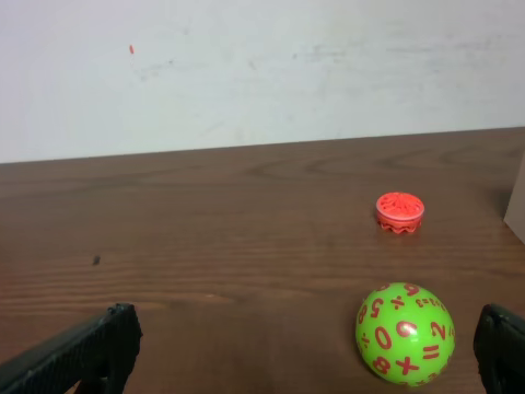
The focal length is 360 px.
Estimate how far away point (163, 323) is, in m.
0.300
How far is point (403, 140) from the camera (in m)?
0.595
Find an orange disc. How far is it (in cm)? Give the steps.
Location: (399, 206)
Endpoints: (376, 212), (423, 212)
Apparent span = 423 - 376 = 47 px
Actual span ≈ 5.0 cm
Depth = focal length × actual span / apparent span = 360 × 5.0 / 47 = 38.3 cm
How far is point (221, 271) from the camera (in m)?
0.350
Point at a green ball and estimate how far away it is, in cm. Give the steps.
Location: (404, 319)
Endpoints: (371, 368), (439, 300)
Apparent span = √((439 - 371)² + (368 - 300)²) = 96 px
Actual span ≈ 6.2 cm
Depth = focal length × actual span / apparent span = 360 × 6.2 / 96 = 23.2 cm
